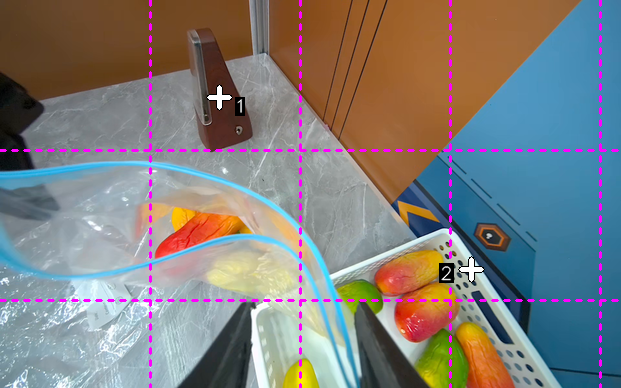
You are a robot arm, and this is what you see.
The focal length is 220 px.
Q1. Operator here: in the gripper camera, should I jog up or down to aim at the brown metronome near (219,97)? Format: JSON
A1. {"estimate": "up"}

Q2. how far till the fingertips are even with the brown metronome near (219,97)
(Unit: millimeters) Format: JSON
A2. {"estimate_mm": 372}

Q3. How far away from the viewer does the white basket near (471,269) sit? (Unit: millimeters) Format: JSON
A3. {"estimate_mm": 338}

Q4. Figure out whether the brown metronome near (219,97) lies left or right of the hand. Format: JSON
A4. {"estimate": "left"}

